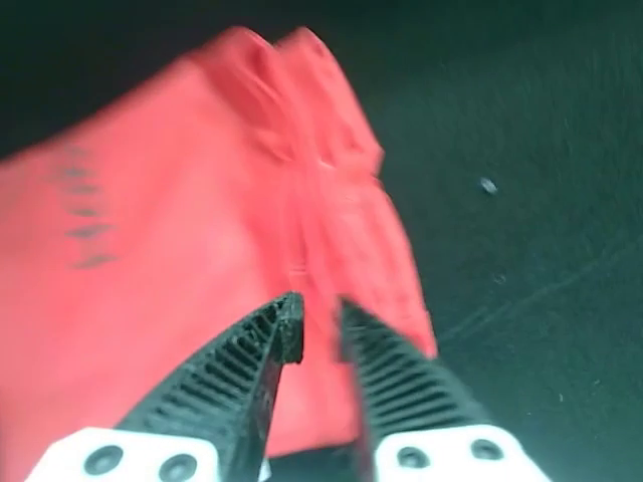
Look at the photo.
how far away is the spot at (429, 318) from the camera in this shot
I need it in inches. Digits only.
9.7

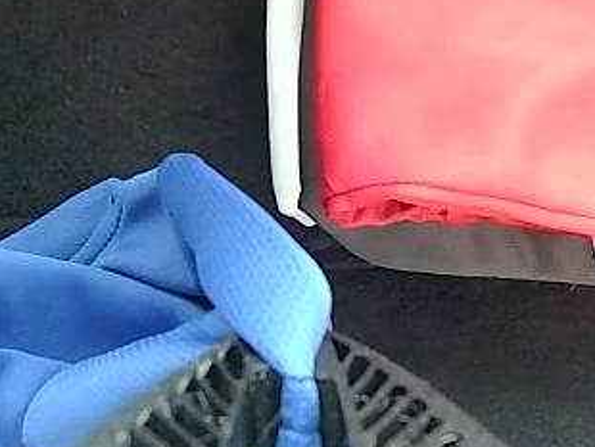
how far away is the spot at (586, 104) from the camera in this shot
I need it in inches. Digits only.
9.4

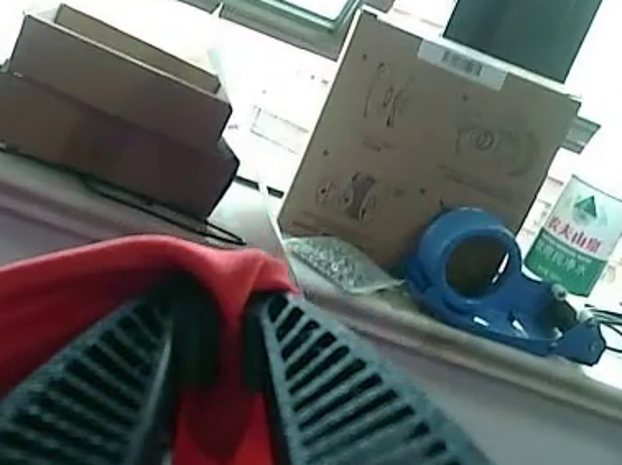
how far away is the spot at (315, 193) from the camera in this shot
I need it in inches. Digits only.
18.6

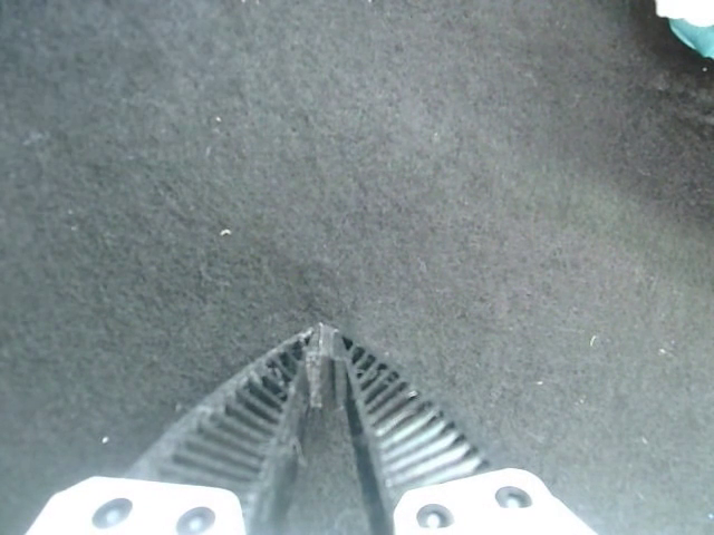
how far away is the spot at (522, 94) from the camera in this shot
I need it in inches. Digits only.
5.6

